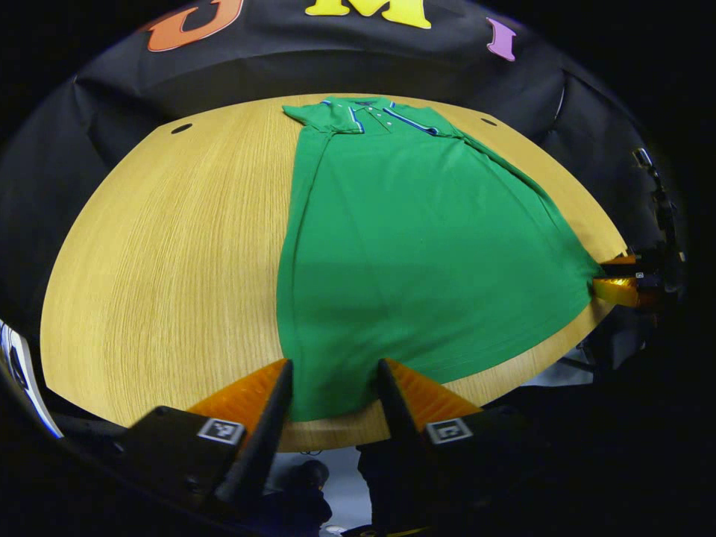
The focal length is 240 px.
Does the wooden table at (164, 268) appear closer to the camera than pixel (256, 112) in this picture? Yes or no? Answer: yes
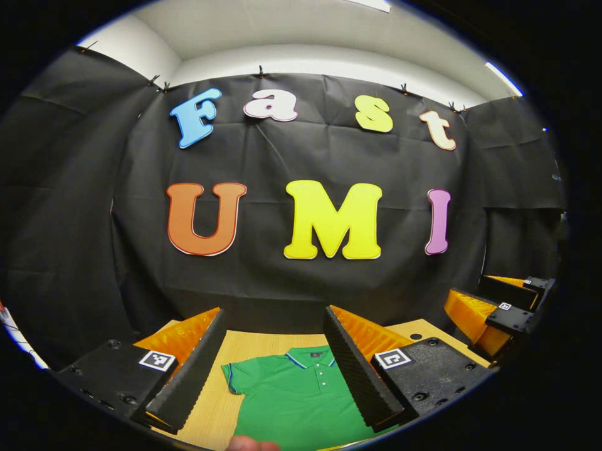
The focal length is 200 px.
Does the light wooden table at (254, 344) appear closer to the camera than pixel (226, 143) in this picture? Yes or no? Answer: yes
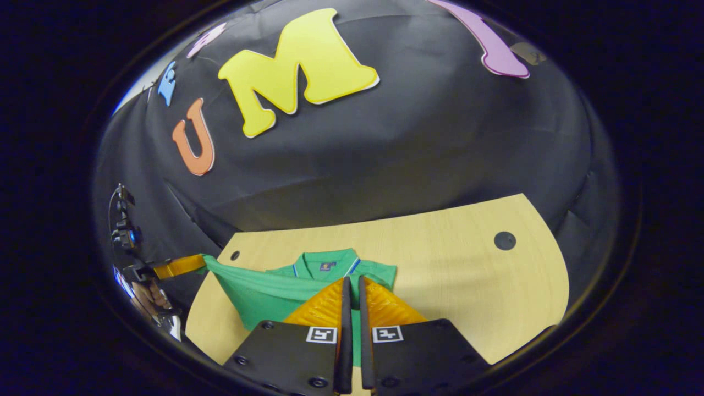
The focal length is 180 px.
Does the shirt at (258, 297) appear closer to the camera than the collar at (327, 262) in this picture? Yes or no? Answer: yes
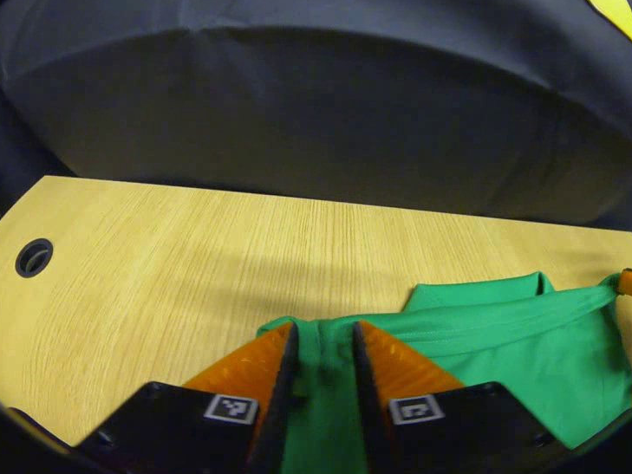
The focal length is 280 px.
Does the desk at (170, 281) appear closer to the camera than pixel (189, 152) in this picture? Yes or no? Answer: yes
